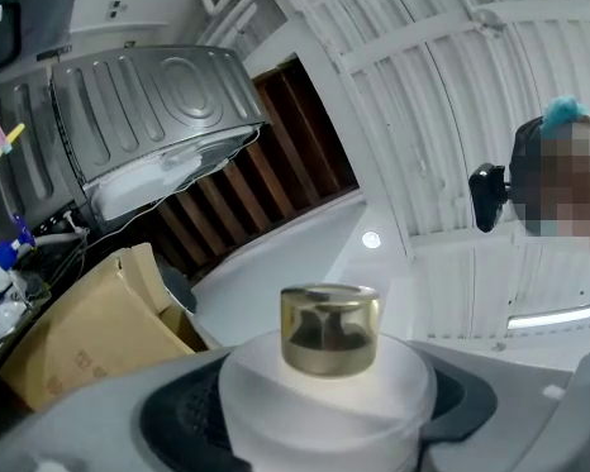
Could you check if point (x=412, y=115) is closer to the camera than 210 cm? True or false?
true

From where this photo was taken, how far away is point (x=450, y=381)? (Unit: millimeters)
~48 mm

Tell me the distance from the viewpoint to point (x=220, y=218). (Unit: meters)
~1.863 m

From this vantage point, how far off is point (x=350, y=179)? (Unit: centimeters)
~180.3 cm

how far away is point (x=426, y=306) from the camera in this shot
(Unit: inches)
~83.2 in

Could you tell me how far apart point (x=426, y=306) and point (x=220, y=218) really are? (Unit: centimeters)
~275.1 cm

